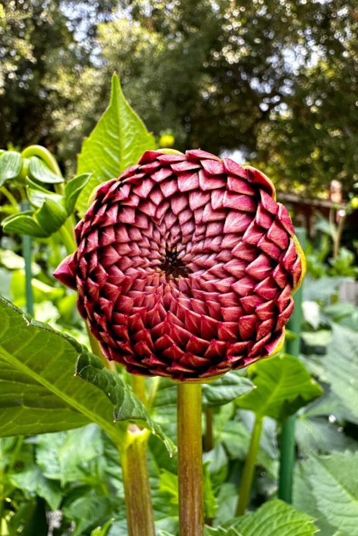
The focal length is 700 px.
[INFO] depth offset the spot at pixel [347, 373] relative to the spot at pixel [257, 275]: 33 cm
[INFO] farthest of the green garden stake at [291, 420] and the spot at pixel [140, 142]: the green garden stake at [291, 420]
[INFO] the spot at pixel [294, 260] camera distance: 39 cm
